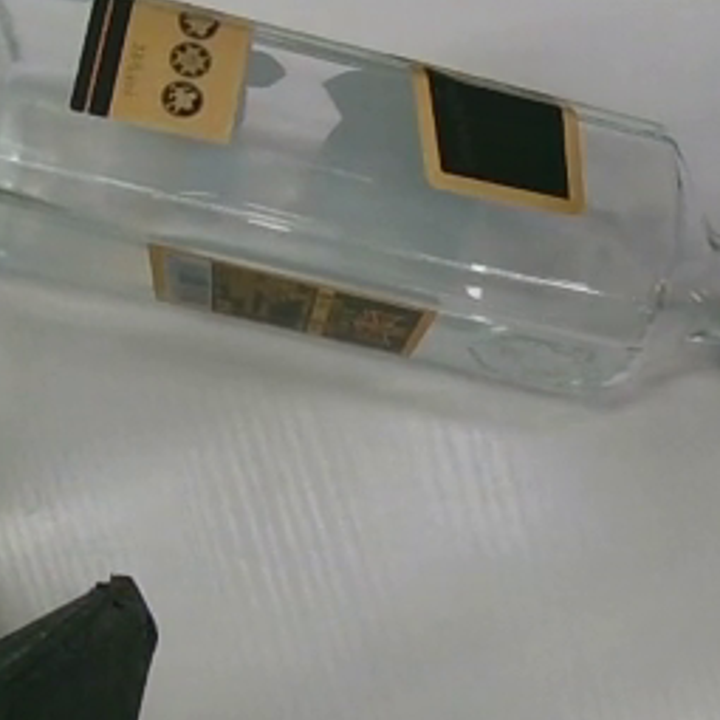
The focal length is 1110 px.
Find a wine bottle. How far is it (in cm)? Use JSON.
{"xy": [80, 134], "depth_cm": 26.4}
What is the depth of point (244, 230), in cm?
27.0
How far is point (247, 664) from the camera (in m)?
0.305
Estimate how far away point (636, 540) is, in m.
0.342
